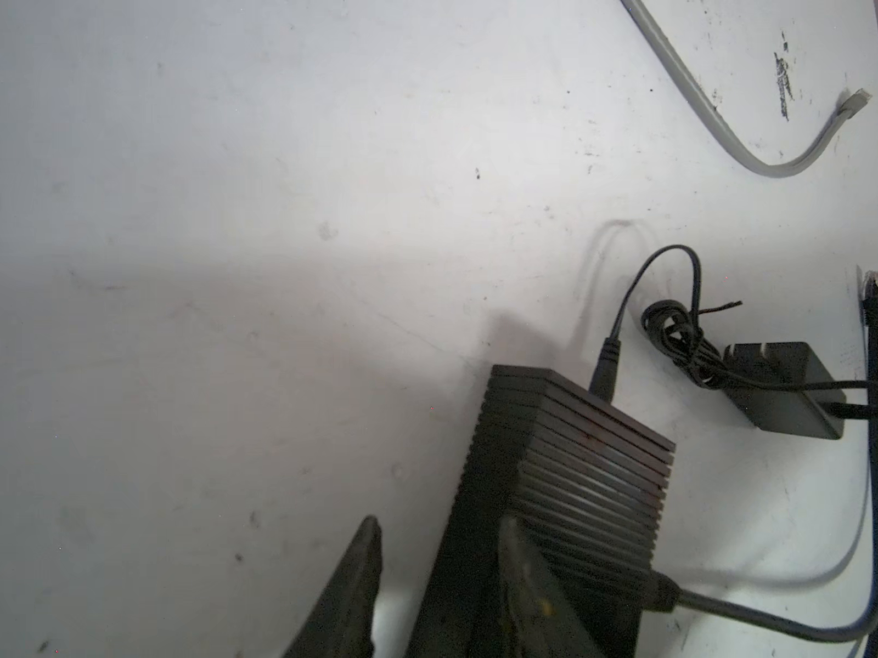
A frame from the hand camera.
Should the TCP slide left or right to align with the black power adapter seen at x=791, y=412? Tell me briefly.
Answer: Right, judging by the image.
Determine the axial distance between the fingertips and the black power adapter seen at x=791, y=412. Round it. Tell me briefly.
Answer: 3 in ahead.
